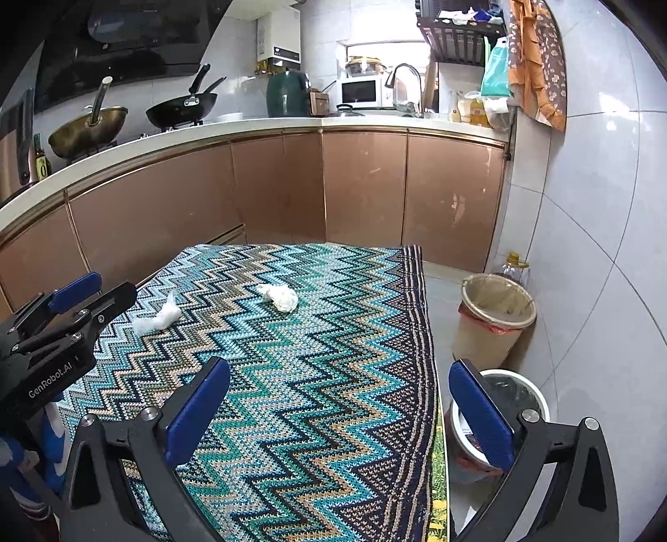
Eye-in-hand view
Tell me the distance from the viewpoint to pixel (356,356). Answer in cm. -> 31.9 centimetres.
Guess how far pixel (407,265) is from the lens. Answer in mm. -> 492 millimetres.
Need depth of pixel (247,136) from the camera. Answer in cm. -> 80.9 centimetres.
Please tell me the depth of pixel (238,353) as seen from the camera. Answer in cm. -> 32.8 centimetres.
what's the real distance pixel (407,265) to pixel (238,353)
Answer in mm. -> 344 millimetres.
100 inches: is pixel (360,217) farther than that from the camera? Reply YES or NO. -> NO.
